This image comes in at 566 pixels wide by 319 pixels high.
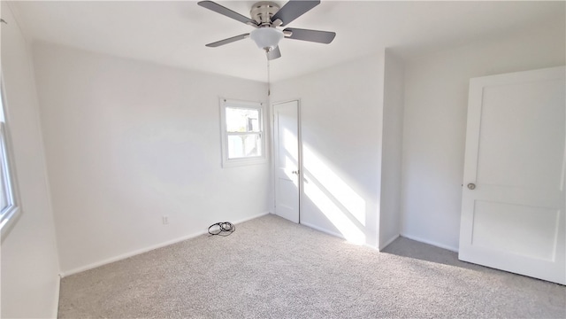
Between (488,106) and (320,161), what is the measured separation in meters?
1.97

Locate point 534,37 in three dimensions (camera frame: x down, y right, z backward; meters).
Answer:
(-1.17, 2.41, -2.22)

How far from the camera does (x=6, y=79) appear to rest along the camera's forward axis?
4.73 ft

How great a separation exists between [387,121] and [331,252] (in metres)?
1.75

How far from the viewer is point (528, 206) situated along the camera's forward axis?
7.39ft

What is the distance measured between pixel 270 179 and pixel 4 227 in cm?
342

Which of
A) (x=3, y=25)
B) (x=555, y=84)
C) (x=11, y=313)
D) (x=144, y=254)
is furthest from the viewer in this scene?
(x=144, y=254)

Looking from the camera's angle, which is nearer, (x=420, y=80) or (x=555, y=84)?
(x=555, y=84)

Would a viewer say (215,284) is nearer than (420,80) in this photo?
Yes

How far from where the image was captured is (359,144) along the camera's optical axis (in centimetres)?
300

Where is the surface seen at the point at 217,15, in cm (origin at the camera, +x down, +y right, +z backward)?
(-114, -52, -184)

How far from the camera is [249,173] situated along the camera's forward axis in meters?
4.06

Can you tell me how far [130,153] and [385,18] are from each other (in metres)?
3.06

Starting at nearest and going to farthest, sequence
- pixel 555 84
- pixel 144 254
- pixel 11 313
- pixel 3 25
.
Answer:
1. pixel 11 313
2. pixel 3 25
3. pixel 555 84
4. pixel 144 254

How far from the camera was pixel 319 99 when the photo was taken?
3.37m

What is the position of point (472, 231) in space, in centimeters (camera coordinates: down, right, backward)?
(79, 208, -254)

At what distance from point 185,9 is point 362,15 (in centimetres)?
138

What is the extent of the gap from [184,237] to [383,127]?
308 cm

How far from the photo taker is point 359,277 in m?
2.35

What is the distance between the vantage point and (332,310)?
1.92 m

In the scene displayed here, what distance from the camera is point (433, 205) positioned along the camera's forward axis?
298 centimetres

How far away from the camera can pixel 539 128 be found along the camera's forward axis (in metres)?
2.17

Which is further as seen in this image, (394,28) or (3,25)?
(394,28)
